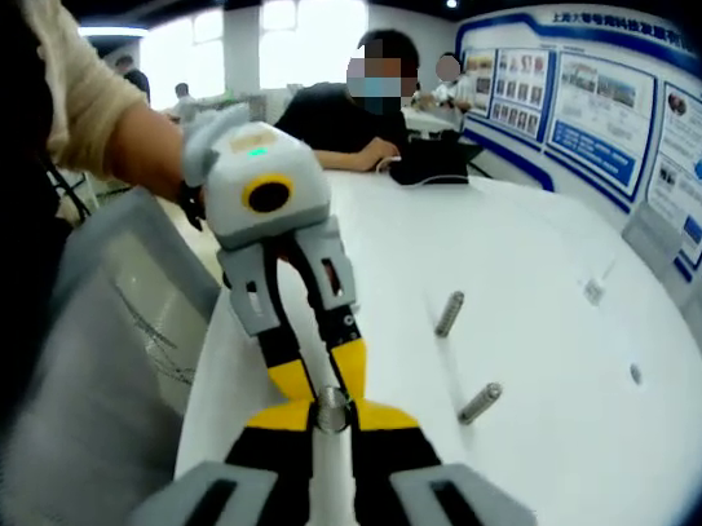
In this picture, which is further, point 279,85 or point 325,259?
point 279,85

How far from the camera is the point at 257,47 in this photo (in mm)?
3171

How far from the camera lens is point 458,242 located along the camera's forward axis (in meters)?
0.43

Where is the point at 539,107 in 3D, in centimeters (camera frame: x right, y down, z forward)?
(199.3, -162.8, 197.8)

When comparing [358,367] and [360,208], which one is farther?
[360,208]

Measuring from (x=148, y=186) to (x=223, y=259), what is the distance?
180 mm

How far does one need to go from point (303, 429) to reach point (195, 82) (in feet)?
17.12

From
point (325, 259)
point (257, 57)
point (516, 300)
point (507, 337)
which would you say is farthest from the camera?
point (257, 57)

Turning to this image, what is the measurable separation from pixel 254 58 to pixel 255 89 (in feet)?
1.89

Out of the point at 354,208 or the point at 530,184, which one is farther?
the point at 530,184

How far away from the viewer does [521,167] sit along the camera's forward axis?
2.51 metres

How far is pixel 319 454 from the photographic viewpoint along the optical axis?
17.3 centimetres

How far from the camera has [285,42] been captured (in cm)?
315.6

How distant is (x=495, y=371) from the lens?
0.792ft

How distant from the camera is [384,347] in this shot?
10.38 inches

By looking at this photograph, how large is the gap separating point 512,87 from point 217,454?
3722 millimetres

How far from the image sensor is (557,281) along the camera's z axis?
1.224 ft

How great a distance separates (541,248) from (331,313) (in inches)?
19.48

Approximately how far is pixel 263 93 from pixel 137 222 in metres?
4.56

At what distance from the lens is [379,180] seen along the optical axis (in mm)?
628

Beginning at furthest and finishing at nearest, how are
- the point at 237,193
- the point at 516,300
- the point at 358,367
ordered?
the point at 516,300 → the point at 358,367 → the point at 237,193

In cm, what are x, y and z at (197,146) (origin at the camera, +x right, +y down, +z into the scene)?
(-8.4, -6.6, 12.3)

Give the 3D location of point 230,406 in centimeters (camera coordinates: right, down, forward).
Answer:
(-10.3, 12.5, 19.6)
